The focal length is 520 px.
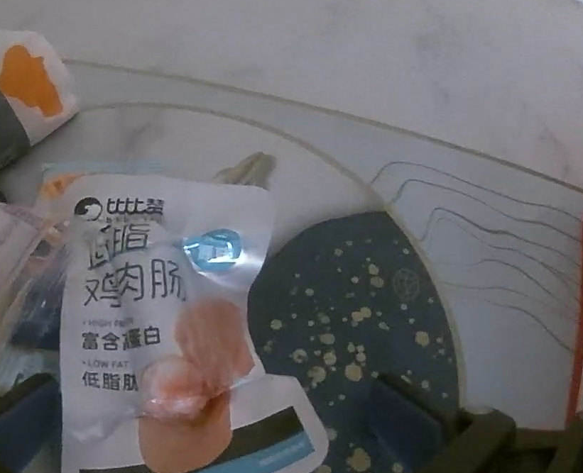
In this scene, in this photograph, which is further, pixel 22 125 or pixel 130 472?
pixel 22 125

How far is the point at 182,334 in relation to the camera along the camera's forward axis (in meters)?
0.149

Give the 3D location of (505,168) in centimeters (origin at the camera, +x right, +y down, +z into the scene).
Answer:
(10.4, -3.3, 24.0)

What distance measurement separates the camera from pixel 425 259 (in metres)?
0.200

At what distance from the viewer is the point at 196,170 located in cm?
21.5

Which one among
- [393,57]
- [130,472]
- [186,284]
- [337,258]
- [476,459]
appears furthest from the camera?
[393,57]

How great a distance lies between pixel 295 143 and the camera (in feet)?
0.759

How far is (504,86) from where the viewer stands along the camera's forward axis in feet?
0.940

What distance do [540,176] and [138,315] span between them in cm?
19.8

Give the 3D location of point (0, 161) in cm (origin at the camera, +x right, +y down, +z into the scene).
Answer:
(-11.9, -3.3, 19.4)

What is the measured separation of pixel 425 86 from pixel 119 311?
0.204m

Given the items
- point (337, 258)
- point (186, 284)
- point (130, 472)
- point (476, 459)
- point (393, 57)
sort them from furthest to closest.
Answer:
point (393, 57) → point (337, 258) → point (186, 284) → point (130, 472) → point (476, 459)

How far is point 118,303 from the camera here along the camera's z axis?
5.84 inches

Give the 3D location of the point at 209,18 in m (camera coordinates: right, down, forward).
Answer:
(-0.046, -0.130, 0.295)

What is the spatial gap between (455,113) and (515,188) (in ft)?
0.176

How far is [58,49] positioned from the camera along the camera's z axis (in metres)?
0.265

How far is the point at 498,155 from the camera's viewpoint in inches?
9.63

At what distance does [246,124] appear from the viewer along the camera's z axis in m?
0.236

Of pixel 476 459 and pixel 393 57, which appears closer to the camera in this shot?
pixel 476 459

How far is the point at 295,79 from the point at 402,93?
56mm

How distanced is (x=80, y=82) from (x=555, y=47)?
0.318 meters

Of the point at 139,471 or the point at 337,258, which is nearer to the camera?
the point at 139,471
